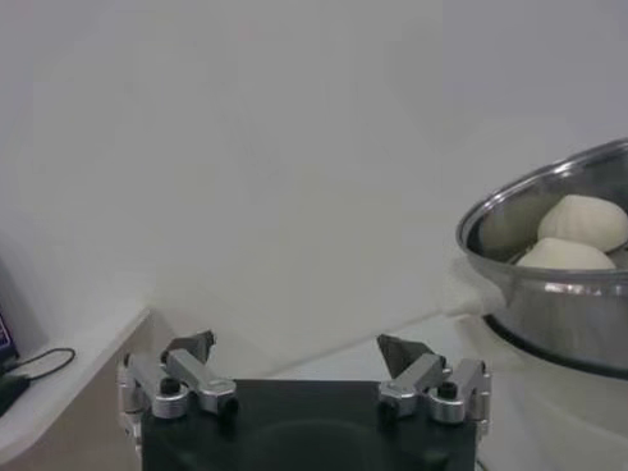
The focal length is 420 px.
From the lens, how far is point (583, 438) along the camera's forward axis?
32.9cm

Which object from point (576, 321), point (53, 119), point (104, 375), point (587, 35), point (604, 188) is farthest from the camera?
point (104, 375)

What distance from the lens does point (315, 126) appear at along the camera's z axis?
26.42 inches

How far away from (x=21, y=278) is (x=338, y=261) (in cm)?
59.2

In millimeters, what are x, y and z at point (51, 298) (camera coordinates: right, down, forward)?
(-493, 119, 749)

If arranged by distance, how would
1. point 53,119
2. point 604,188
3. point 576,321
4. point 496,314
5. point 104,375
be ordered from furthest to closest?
point 104,375 > point 53,119 > point 604,188 > point 496,314 > point 576,321

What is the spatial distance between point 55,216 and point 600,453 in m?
0.808

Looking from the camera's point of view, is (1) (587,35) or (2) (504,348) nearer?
(2) (504,348)

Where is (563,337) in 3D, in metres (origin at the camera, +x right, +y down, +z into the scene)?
(0.164, 0.067, 0.291)

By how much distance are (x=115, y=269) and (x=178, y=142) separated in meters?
0.257

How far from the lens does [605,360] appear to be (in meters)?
0.274

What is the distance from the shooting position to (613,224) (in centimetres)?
42.5

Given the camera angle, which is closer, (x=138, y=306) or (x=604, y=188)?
(x=604, y=188)

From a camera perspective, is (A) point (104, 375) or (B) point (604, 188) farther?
(A) point (104, 375)

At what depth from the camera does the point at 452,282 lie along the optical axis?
36.9 cm

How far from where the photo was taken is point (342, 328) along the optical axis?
728 millimetres

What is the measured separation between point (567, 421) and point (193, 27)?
0.685 metres

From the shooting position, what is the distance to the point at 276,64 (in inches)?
25.89

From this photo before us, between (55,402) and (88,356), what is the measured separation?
4.91 inches

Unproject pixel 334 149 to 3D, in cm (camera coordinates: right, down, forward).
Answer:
(3.1, -13.6, 67.6)

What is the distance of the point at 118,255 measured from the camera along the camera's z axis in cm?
72.8

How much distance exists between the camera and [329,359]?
2.364 feet

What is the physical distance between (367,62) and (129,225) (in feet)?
1.565
